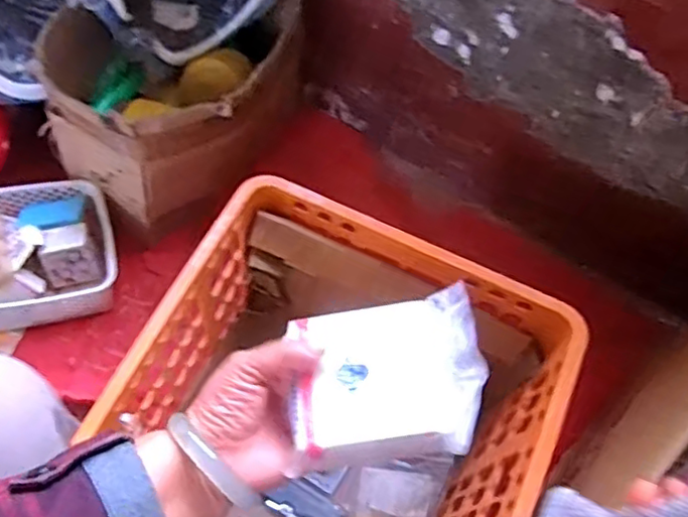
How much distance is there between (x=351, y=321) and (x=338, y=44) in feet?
2.348

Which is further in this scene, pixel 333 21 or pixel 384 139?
pixel 384 139

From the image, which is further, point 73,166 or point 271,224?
point 73,166

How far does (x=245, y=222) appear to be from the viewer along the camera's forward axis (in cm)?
72.1

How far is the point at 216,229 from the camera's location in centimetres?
67.7

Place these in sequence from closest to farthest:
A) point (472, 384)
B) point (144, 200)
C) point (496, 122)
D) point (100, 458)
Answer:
1. point (100, 458)
2. point (472, 384)
3. point (144, 200)
4. point (496, 122)

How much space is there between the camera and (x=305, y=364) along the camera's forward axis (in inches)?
14.84

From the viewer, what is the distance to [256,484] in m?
0.358

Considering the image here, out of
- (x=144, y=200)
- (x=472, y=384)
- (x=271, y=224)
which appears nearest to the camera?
(x=472, y=384)

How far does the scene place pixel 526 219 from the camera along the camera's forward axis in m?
1.046

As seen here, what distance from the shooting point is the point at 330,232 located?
73.2 cm

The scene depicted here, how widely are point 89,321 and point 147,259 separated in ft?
0.421

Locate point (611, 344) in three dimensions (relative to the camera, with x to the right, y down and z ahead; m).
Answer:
(0.383, 0.130, 0.966)

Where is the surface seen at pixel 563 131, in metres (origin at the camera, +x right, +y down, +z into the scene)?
(0.288, -0.163, 0.927)

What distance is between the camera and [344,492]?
2.659 feet

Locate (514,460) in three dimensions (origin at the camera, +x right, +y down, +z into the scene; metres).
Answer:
(0.167, 0.203, 0.634)

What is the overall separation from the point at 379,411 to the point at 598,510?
126mm

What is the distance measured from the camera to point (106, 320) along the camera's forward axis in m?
0.901

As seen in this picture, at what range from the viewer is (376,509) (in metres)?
0.773

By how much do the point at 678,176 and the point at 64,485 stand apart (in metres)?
0.843

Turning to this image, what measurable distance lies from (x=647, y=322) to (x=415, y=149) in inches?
17.20

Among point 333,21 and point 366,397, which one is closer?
point 366,397

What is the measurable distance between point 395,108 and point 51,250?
57.7cm
